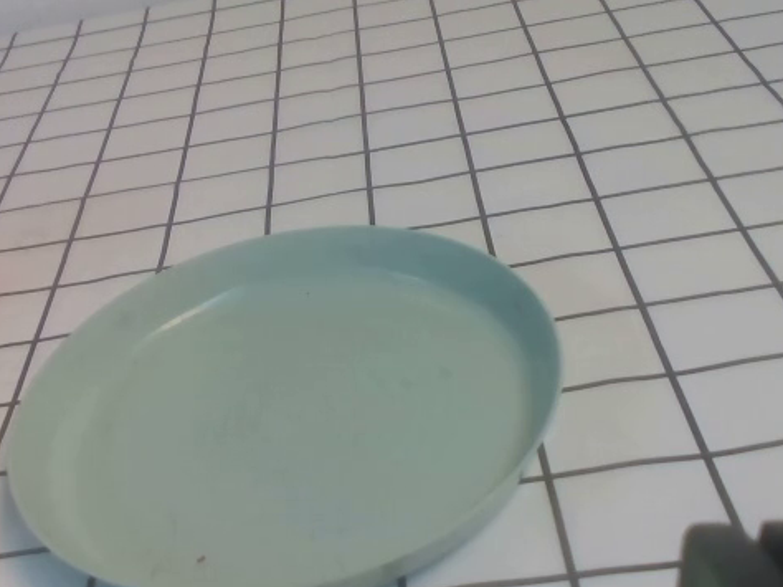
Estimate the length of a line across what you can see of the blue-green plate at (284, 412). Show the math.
Real span: about 19.6 cm
Edge pixels: (10, 486), (560, 359)
Span in the image = sqrt((560 - 10)^2 + (486 - 359)^2) = 564 px
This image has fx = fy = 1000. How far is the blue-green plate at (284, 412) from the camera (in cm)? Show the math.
Distance from the camera = focal length * real span / span in the image = 1000 * 19.6 / 564 = 34.8 cm
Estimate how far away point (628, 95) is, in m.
0.54
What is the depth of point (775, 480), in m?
0.32
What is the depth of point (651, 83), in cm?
54.2
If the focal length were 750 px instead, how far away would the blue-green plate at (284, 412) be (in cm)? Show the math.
Distance from the camera = focal length * real span / span in the image = 750 * 19.6 / 564 = 26.1 cm
